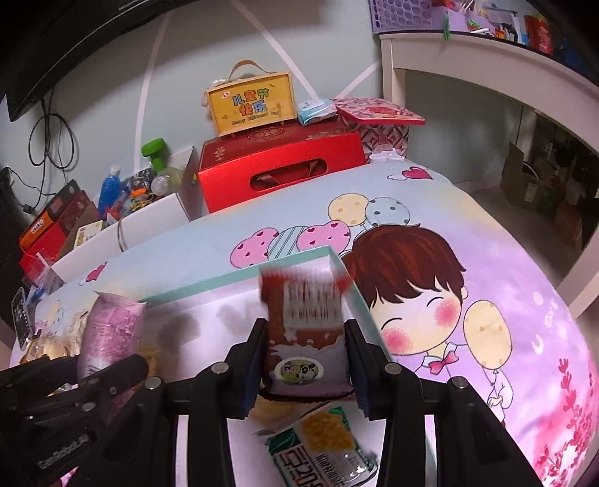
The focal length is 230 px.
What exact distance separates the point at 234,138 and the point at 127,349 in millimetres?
521

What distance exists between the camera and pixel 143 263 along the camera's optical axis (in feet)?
0.947

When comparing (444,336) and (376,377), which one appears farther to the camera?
(444,336)

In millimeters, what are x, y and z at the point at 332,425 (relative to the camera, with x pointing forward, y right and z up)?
(115, 18, -98)

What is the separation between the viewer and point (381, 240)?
9.43 inches

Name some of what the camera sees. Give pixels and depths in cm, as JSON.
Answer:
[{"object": "brown-and-white pillow snack bag", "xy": [305, 333], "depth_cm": 10.2}]

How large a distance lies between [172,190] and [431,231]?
0.474 m

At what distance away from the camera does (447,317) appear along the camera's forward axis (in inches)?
6.67

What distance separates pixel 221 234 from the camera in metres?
0.304

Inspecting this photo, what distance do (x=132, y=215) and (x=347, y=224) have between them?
366mm

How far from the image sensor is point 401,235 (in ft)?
0.783

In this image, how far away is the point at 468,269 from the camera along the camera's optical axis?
0.636 ft

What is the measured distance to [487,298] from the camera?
0.557 ft

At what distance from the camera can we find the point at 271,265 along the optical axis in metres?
0.217

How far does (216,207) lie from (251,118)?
0.255 meters

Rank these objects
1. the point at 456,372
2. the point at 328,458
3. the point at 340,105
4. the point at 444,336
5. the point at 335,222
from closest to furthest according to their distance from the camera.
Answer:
1. the point at 328,458
2. the point at 456,372
3. the point at 444,336
4. the point at 335,222
5. the point at 340,105

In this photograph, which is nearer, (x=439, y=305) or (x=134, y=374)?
(x=134, y=374)

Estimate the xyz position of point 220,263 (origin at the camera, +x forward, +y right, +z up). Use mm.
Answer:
(265, -99, 1)
